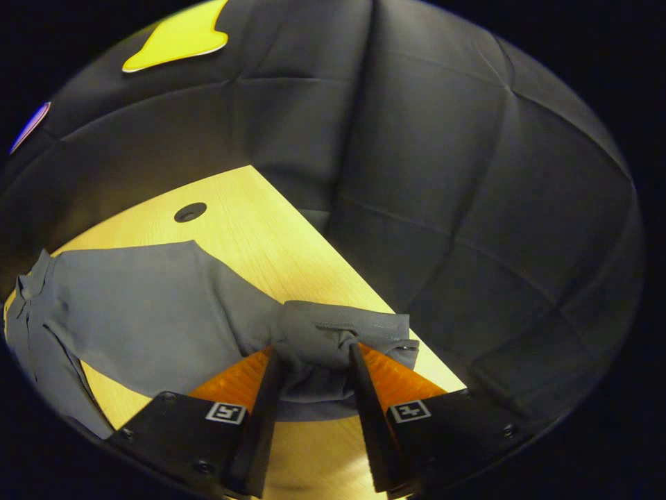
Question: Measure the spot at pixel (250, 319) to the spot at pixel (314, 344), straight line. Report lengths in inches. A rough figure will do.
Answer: 2 inches

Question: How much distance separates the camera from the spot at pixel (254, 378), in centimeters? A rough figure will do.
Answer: 9 centimeters

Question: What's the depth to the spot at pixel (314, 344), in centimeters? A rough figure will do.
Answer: 13 centimeters

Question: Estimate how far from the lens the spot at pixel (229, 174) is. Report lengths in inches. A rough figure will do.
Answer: 15 inches

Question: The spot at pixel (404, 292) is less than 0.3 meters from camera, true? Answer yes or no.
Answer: no

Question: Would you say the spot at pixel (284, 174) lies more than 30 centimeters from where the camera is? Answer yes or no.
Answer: yes

